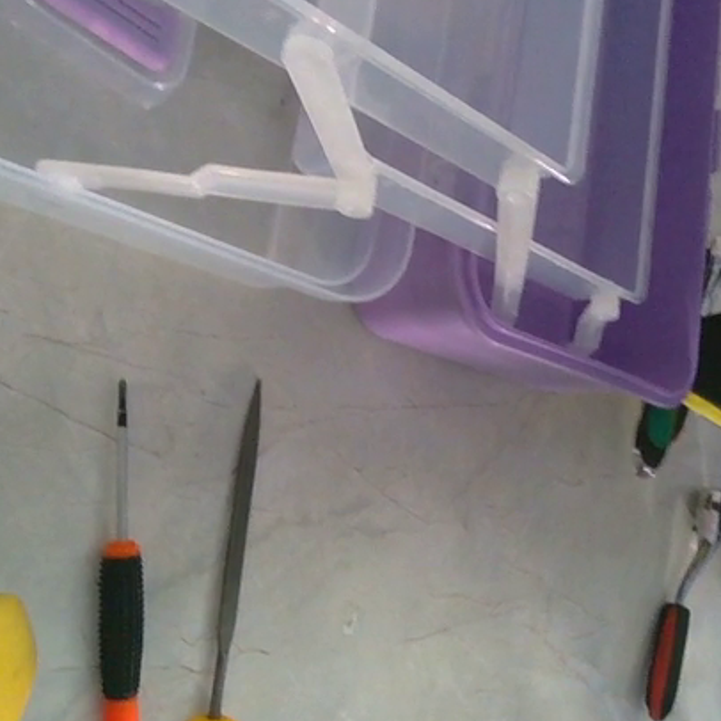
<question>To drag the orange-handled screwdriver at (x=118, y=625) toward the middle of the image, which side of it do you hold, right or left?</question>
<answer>right</answer>
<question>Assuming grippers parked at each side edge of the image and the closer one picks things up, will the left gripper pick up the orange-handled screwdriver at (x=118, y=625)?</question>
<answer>yes</answer>
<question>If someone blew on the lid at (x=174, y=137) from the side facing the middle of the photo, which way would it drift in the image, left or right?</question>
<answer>left</answer>
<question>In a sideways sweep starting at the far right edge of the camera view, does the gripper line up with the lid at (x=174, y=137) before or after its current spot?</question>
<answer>after</answer>
